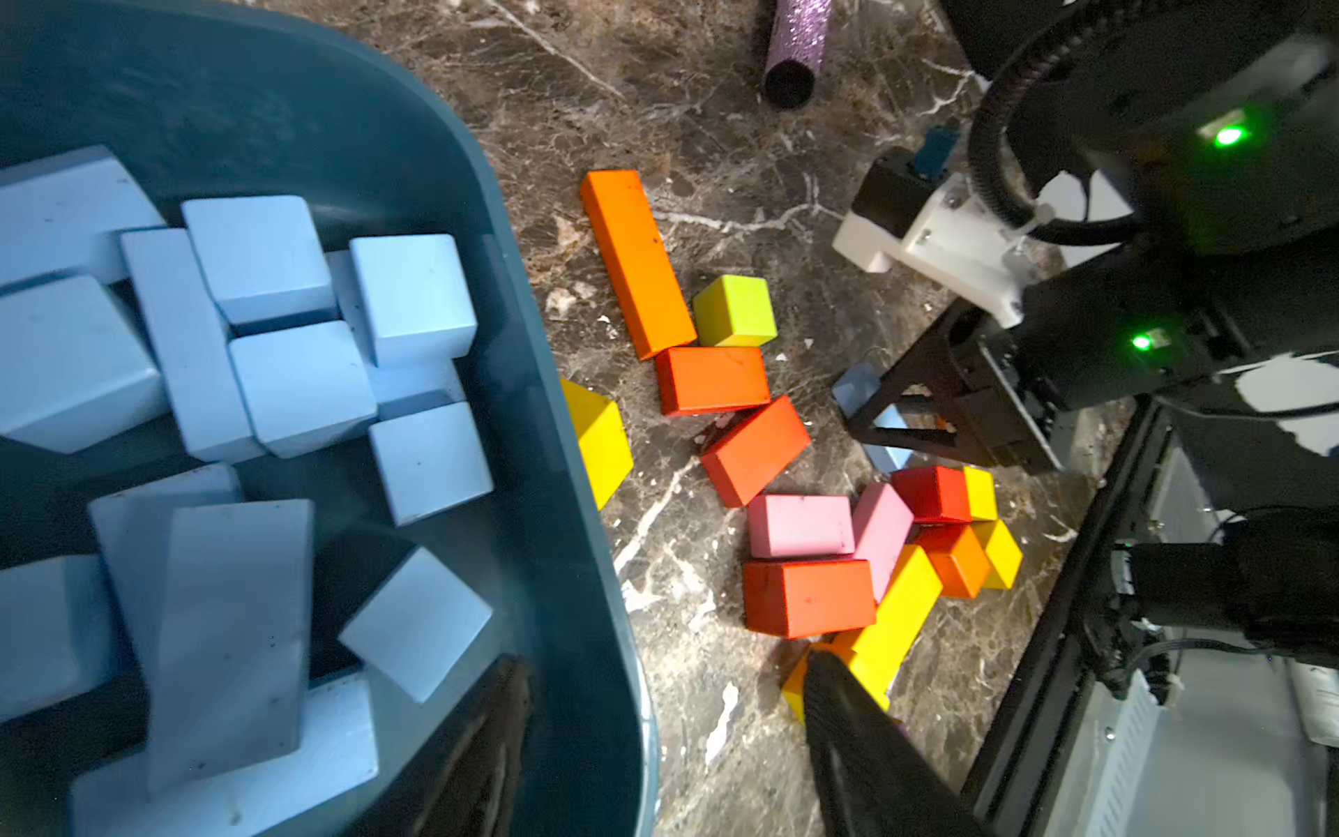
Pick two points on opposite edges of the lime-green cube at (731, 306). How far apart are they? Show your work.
Real span: about 3.4 cm
Edges: (726, 275), (739, 346)
Span in the image = sqrt((739 - 726)^2 + (346 - 275)^2) = 72 px
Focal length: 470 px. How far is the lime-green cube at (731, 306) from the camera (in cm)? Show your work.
Distance from the camera = focal length * real span / span in the image = 470 * 3.4 / 72 = 22.2 cm
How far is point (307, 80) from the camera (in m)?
0.138
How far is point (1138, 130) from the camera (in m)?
0.128
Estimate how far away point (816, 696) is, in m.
0.085
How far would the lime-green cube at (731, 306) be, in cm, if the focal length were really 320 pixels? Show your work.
Distance from the camera = focal length * real span / span in the image = 320 * 3.4 / 72 = 15.1 cm
